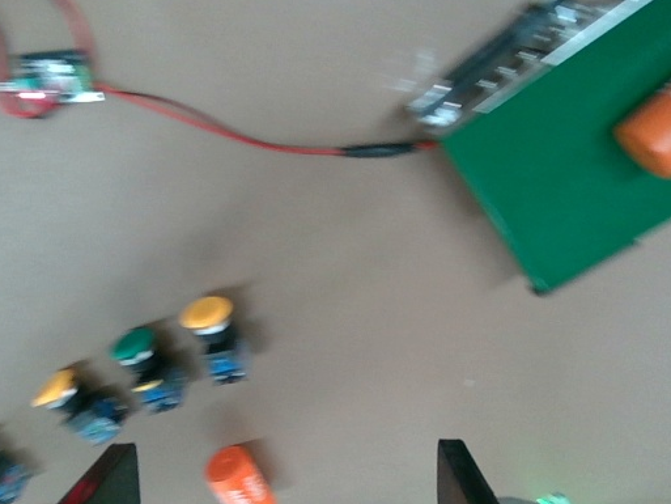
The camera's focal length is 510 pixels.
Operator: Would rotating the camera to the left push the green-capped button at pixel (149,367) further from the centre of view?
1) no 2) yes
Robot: 1) no
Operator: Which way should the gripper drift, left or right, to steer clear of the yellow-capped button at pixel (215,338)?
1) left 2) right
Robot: 2) right
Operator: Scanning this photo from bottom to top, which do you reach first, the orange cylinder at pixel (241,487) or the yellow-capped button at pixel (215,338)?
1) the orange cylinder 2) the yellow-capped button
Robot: 1) the orange cylinder
